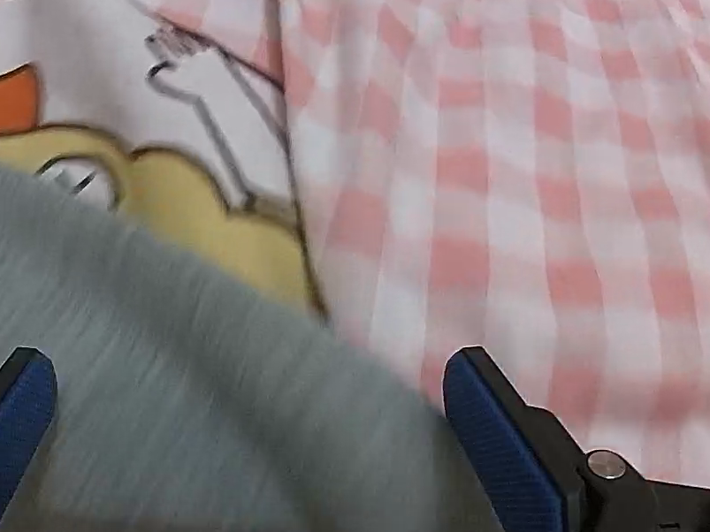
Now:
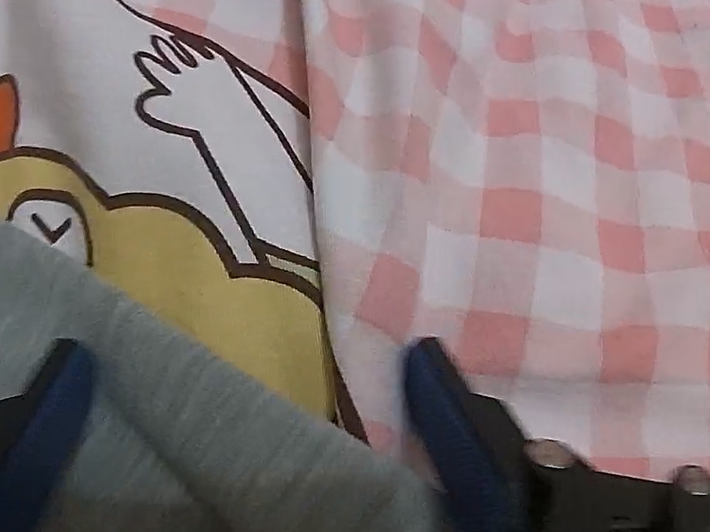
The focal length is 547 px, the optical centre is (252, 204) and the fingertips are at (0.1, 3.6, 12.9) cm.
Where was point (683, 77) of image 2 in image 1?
[622, 59]
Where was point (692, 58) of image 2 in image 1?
[631, 43]
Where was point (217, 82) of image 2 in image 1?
[211, 66]
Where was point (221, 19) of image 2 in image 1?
[213, 17]
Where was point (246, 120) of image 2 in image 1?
[235, 96]
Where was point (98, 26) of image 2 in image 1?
[114, 18]
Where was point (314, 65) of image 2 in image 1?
[289, 55]
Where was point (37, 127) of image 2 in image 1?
[63, 103]
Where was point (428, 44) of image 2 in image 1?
[389, 34]
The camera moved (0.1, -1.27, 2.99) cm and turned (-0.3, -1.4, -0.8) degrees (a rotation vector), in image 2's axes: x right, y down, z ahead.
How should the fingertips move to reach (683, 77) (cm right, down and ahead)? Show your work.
Match in image 1: (622, 59)
Lens distortion: too large to triangulate
Depth ≈ 15.1 cm
Right of the camera ≈ 16.0 cm
Down from the camera ≈ -4.7 cm
Offset = (right, down, depth) - fingertips = (16.0, -4.7, 15.1) - (0.1, 3.6, 12.9) = (15.9, -8.3, 2.2) cm
Between the fingers? no
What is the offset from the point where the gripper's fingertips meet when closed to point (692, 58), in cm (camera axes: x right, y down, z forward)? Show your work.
Match in image 1: (631, 43)
Lens distortion: too large to triangulate
Depth ≈ 15.4 cm
Right of the camera ≈ 17.0 cm
Down from the camera ≈ -5.6 cm
Offset = (right, down, depth) - fingertips = (17.0, -5.6, 15.4) - (0.1, 3.6, 12.9) = (16.9, -9.2, 2.5) cm
Between the fingers? no
